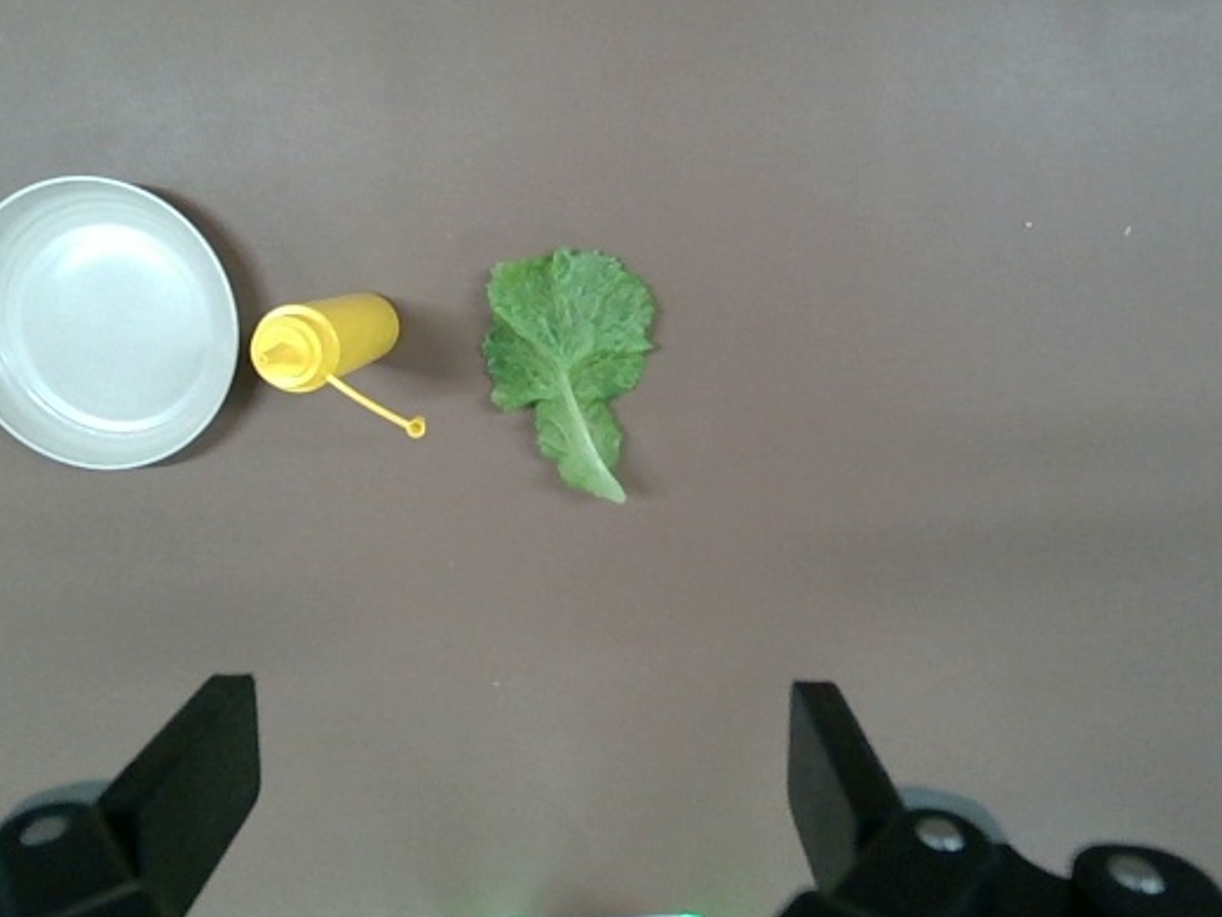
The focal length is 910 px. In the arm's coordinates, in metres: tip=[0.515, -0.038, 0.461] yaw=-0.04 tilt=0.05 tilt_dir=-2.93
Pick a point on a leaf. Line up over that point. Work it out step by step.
Leaf: pixel (568, 345)
Spot straight below the gripper: (604, 373)
Gap right in the image ≈ -0.023 m
Gap up in the image ≈ 0.020 m
Image right, in the arm's axes = (cos(yaw), sin(yaw)) = (cos(-0.04), sin(-0.04)) = (0.999, -0.040)
Image up, in the arm's axes = (-sin(yaw), cos(yaw)) = (0.040, 0.999)
Move = gap right × image right + gap up × image up = -0.023 × (0.999, -0.040) + 0.020 × (0.040, 0.999) = (-0.022, 0.021) m
Target = tip + move = (0.515, -0.038) + (-0.022, 0.021) = (0.493, -0.017) m
Distance to move = √((-0.022)² + 0.021²) = 0.030 m
Lined up to begin with (within 0.02 m)? 0.030 ≥ 0.02, so no
